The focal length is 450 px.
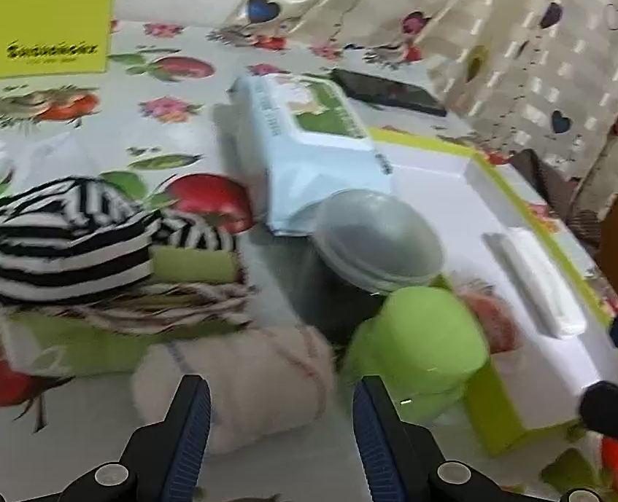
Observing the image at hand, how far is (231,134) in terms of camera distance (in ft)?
1.232

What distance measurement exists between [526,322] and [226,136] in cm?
28.5

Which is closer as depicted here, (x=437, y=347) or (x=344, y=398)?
(x=437, y=347)

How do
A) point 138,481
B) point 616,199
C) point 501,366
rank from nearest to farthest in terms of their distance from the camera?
point 138,481 → point 501,366 → point 616,199

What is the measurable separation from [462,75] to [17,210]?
0.751 m

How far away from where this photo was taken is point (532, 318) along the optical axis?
0.311 m

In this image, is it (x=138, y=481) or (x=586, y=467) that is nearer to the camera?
(x=138, y=481)

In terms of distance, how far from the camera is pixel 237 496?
16.6cm

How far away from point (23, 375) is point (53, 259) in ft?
0.248

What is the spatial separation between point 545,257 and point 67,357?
1.125 feet

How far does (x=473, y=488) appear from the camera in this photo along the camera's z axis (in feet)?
0.234

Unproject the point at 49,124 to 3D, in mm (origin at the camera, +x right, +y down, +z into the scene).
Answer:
(-212, -109, 318)

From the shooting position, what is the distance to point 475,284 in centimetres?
28.3

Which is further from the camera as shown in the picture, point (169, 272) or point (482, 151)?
point (482, 151)

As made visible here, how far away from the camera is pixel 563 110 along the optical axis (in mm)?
790

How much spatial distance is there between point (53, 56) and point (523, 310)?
0.490 m

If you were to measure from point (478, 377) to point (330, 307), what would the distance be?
92 millimetres

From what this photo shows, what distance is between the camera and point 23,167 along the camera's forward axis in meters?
0.202

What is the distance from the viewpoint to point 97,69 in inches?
15.87

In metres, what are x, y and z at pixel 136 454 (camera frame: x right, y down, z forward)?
(-0.035, 0.042, 0.081)

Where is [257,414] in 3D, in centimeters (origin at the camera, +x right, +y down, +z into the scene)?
(-1.9, 6.2, 16.2)

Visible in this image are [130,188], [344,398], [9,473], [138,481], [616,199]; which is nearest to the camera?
[138,481]

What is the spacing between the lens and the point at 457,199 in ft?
1.345
